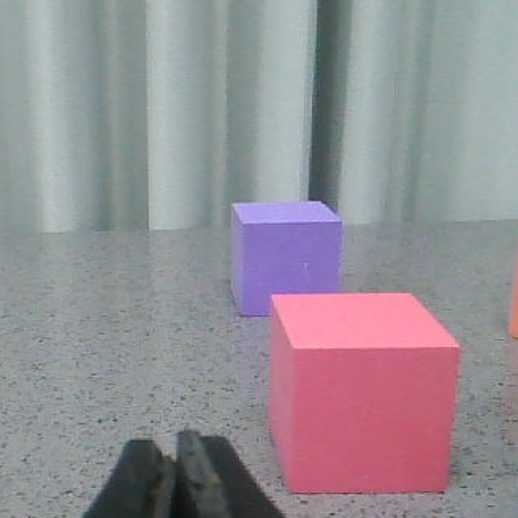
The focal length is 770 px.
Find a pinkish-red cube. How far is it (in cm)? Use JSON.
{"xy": [363, 363], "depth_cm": 27.8}
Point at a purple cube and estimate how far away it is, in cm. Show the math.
Position in the image: (285, 244)
Endpoints: (233, 259), (339, 257)
Apparent size = √((339 − 233)² + (259 − 257)²) = 106 px
Physical size ≈ 6.4 cm
Distance from the camera = focal length × physical size ÷ apparent size = 770 × 6.4 ÷ 106 = 46.5 cm
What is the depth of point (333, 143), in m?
0.703
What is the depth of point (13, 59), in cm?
65.4
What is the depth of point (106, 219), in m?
0.712
